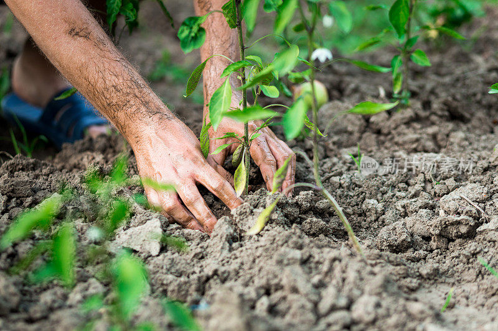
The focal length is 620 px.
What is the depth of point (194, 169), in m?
0.829
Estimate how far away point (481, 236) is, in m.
0.808
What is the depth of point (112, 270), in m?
0.730
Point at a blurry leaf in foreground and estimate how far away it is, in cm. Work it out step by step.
Pixel: (129, 282)
Edge pixels: (127, 251), (129, 316)
Size in pixels = sqrt((129 - 127)**2 + (316 - 251)**2) = 65 px
Real size ~ 7.0 cm
Depth = focal length * real size / size in pixels = 620 * 7.0 / 65 = 66.8 cm
